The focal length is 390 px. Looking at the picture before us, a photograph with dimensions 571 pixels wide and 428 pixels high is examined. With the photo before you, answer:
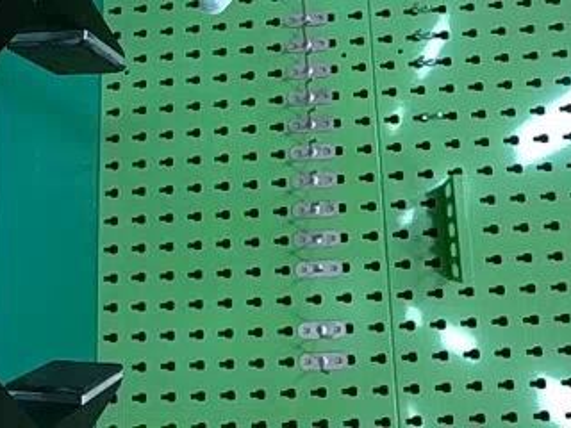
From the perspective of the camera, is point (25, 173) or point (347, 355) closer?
point (25, 173)

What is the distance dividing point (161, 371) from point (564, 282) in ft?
2.231

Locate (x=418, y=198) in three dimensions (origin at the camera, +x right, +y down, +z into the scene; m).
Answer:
(0.224, -0.026, 0.634)

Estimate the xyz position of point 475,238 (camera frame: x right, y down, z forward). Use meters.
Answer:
(0.314, 0.040, 0.614)

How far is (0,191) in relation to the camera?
523 millimetres

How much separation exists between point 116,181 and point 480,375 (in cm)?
69.6

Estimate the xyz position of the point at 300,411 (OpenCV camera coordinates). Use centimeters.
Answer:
(2.5, 31.9, 61.7)

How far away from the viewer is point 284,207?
0.663m

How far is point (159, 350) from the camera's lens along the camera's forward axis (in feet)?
2.160

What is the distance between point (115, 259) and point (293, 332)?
334mm

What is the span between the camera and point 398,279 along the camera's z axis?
2.042 feet

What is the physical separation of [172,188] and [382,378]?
1.581ft

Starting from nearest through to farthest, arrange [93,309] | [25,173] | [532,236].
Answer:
[25,173]
[532,236]
[93,309]

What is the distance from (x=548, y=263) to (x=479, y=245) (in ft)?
0.377

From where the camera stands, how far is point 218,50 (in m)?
0.715

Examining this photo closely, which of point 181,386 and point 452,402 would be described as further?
point 181,386

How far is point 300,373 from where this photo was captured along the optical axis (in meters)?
0.624

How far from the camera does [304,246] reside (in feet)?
2.128

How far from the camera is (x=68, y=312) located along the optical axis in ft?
2.059

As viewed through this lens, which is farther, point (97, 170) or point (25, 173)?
point (97, 170)

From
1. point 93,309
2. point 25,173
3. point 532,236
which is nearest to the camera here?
point 25,173

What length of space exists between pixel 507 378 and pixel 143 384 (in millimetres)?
593

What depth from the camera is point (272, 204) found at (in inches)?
26.14
